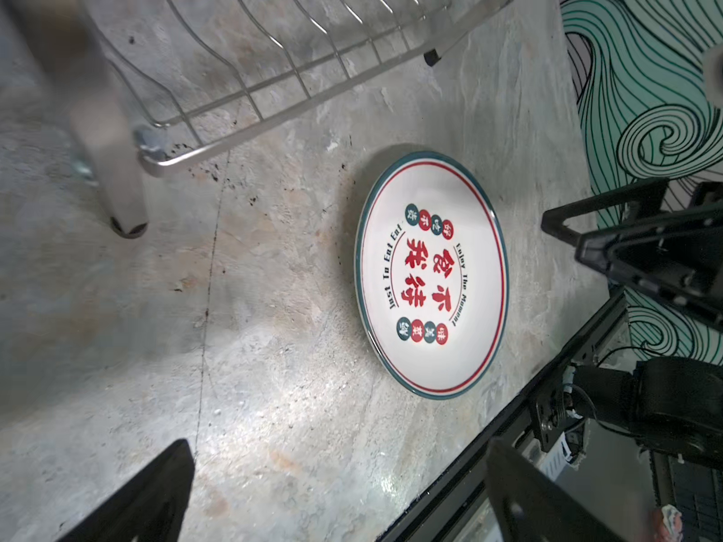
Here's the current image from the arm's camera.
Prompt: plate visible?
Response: Yes.

